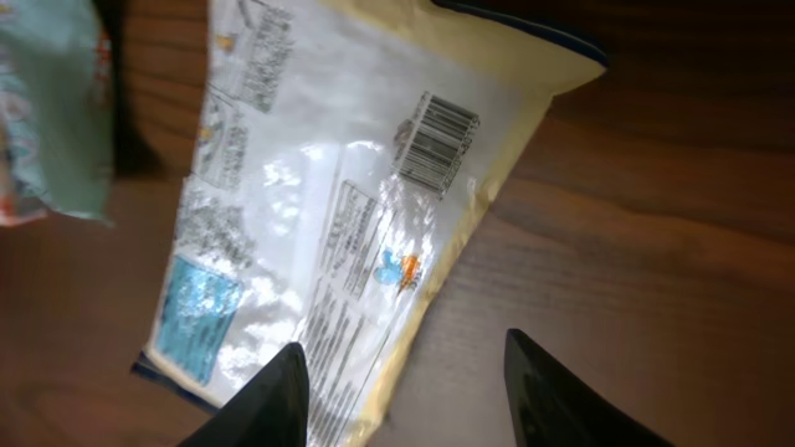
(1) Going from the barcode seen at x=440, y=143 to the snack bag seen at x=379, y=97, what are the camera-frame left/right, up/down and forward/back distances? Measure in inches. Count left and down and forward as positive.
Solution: (0.9, -0.7, 0.1)
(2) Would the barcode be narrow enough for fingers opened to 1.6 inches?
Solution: yes
